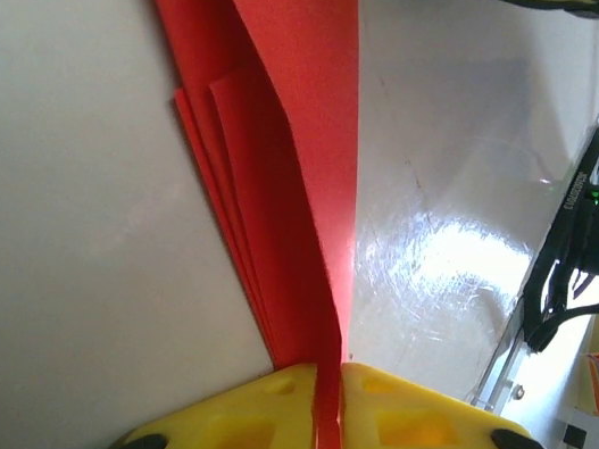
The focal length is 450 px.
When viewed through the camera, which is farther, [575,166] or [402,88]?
[575,166]

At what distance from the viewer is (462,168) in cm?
14.8

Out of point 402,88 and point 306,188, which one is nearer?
point 306,188

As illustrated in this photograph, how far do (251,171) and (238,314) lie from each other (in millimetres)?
26

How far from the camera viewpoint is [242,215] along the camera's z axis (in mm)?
74

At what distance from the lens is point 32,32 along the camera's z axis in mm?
49

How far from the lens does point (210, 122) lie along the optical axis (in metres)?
0.066

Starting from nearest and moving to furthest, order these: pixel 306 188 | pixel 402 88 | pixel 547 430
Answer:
pixel 306 188
pixel 402 88
pixel 547 430

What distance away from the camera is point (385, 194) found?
0.370 feet

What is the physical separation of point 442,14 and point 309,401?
0.335 feet

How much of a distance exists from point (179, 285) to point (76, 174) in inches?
0.91

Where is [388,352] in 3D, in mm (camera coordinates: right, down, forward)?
(26, 38, 132)

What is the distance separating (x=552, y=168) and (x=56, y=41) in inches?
10.69

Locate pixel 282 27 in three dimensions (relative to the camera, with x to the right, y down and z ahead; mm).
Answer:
(-3, -30, 67)

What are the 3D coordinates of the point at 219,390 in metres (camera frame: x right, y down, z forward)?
(-0.014, 0.030, 0.082)

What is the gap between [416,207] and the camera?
0.419 feet

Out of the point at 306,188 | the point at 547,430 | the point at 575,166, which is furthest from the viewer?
the point at 547,430

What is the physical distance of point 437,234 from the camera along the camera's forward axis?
14.2 cm

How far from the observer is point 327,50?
0.247 feet

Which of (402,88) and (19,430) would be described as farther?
(402,88)

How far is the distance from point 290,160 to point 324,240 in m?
0.017

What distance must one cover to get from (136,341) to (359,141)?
0.201 feet

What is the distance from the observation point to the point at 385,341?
0.130 m
